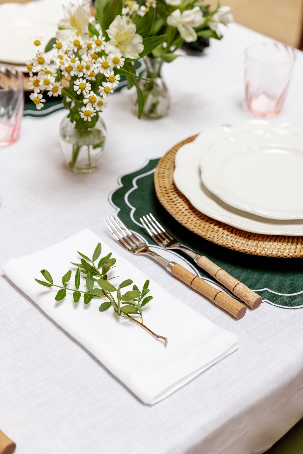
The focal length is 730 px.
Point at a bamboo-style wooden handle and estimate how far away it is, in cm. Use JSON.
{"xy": [209, 291], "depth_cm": 68.0}
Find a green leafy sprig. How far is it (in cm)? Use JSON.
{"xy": [103, 288], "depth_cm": 64.8}
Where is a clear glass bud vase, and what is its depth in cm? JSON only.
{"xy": [154, 90], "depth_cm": 93.4}
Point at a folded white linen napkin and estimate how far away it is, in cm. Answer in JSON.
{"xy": [122, 332], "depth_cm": 63.4}
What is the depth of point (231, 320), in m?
0.666
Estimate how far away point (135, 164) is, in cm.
87.1
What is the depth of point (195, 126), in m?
0.948
